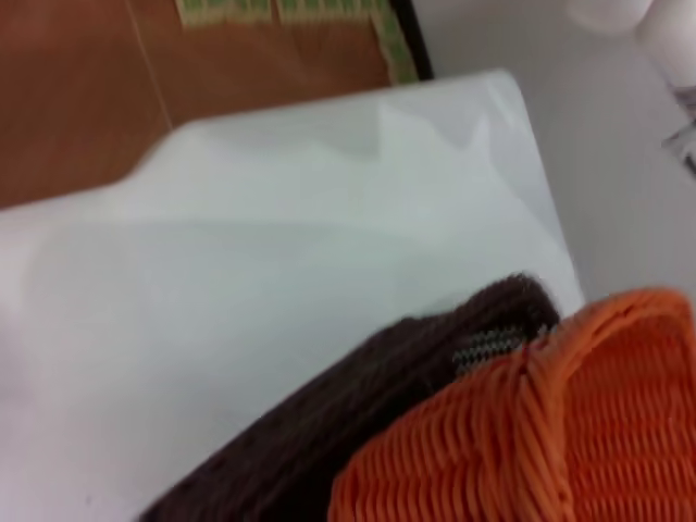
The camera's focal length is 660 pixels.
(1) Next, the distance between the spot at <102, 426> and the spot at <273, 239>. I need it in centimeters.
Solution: 14.0 centimeters
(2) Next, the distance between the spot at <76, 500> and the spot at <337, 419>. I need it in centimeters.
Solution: 12.2 centimeters
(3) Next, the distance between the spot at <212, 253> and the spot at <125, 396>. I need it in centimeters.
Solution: 8.7 centimeters
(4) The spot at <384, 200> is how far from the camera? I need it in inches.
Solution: Roughly 18.4 inches from the viewpoint.
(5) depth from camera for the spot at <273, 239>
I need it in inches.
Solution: Depth: 15.4 inches.
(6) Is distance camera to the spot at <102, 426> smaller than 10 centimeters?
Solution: Nope.
